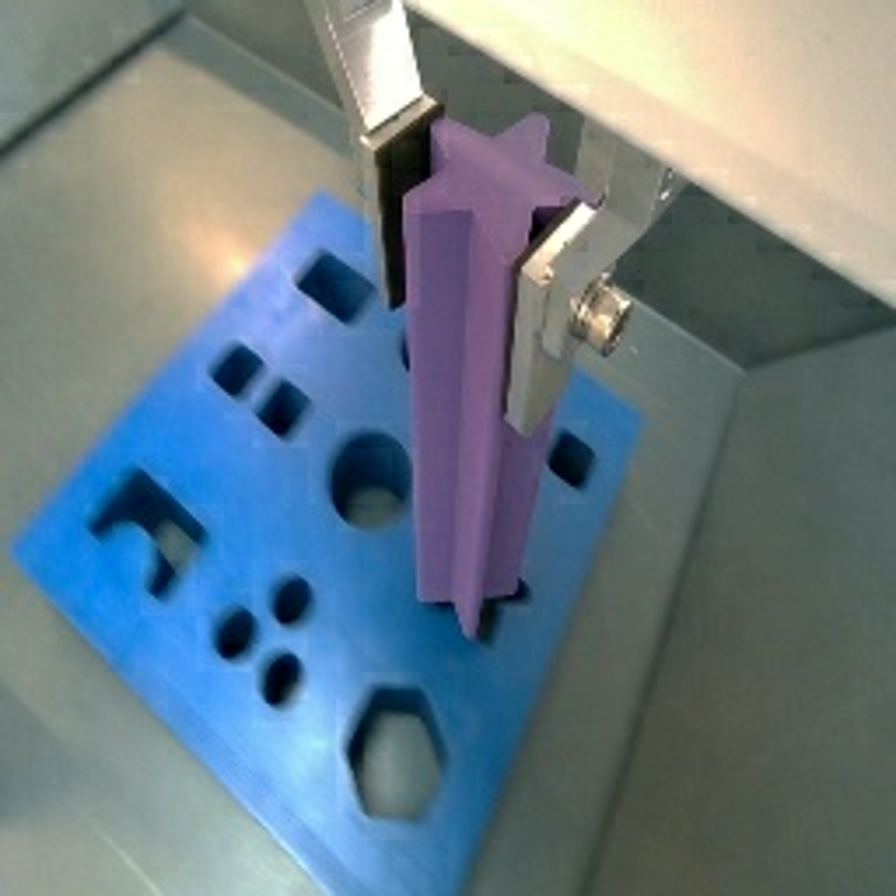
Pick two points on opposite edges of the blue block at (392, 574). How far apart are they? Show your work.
Actual size ≈ 21.9 cm
Endpoints: (161, 376), (533, 695)
Apparent size = √((533 − 161)² + (695 − 376)²) = 490 px
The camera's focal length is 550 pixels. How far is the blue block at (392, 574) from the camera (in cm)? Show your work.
Distance from the camera = focal length × actual size / apparent size = 550 × 21.9 / 490 = 24.6 cm
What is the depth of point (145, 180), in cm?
40.8
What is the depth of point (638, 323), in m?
0.387
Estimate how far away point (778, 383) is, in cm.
34.3
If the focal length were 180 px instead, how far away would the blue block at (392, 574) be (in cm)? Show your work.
Distance from the camera = focal length × actual size / apparent size = 180 × 21.9 / 490 = 8.0 cm
